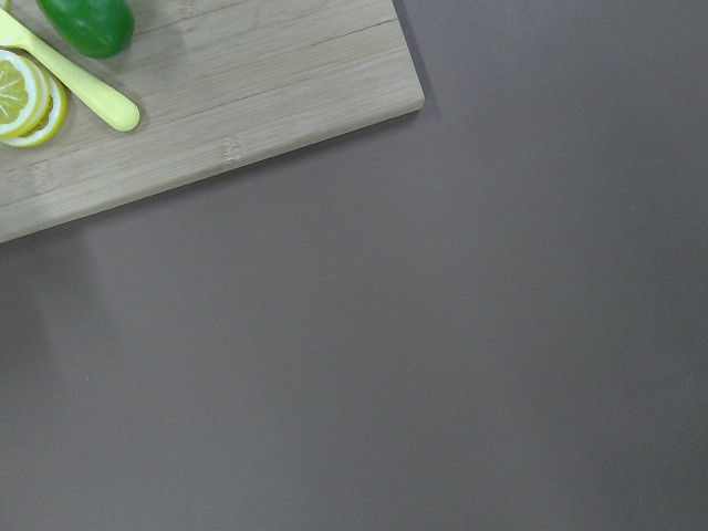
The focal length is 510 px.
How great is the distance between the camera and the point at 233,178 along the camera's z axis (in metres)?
0.377

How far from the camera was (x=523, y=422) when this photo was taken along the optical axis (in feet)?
1.249

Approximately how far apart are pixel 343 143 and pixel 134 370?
0.734 feet

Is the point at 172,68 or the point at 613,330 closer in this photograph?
the point at 172,68

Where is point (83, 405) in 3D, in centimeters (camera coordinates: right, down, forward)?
(-19.4, 9.8, 36.7)

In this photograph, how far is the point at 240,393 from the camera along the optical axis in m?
0.372

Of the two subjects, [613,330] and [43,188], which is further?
[613,330]

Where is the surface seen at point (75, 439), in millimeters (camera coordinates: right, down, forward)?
(-199, 122, 366)

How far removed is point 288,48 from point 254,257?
15.1cm

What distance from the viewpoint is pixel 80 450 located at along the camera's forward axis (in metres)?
0.366

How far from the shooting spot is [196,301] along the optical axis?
0.373 meters

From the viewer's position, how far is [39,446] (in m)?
0.365

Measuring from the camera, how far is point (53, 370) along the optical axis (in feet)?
1.203

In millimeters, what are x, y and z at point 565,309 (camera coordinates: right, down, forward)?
(158, 30, 385)

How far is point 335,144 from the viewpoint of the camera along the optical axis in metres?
0.381

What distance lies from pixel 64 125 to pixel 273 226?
6.25 inches

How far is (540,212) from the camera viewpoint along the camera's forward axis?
1.266ft

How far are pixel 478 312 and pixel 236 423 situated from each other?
0.194 metres

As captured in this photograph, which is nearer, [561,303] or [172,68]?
[172,68]

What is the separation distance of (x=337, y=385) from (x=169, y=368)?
12.2 cm

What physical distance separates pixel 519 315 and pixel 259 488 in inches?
8.96
